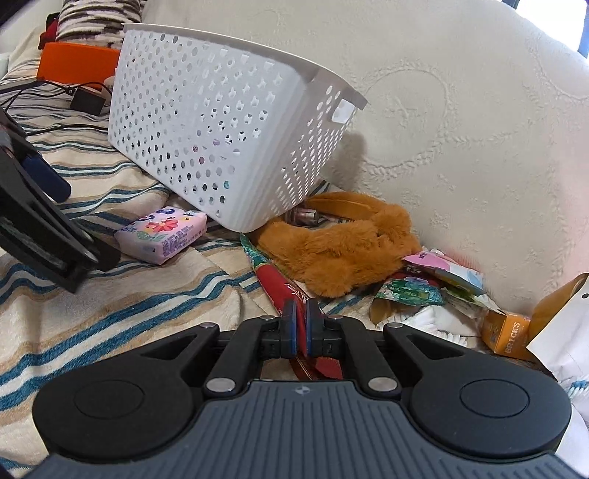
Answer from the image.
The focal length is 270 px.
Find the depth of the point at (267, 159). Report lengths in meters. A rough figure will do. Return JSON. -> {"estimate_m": 0.24}
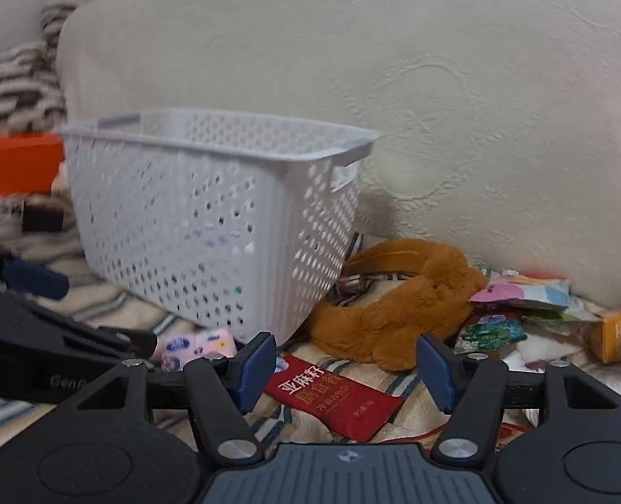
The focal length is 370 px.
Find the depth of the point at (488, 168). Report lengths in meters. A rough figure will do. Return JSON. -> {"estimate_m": 0.38}
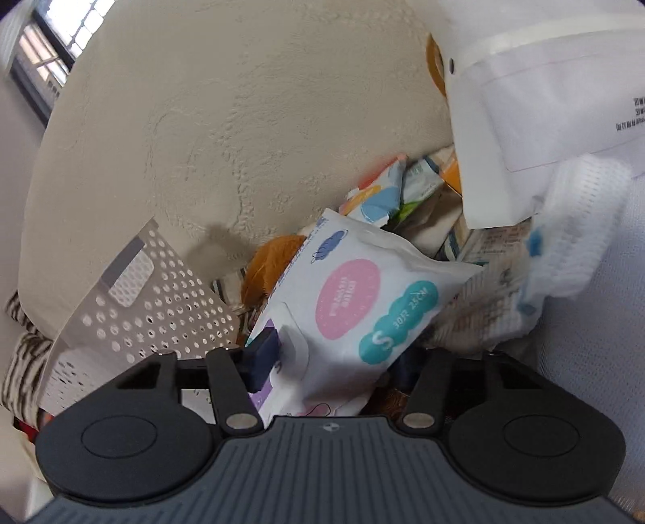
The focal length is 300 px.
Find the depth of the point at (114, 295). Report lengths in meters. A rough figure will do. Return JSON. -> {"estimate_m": 0.21}
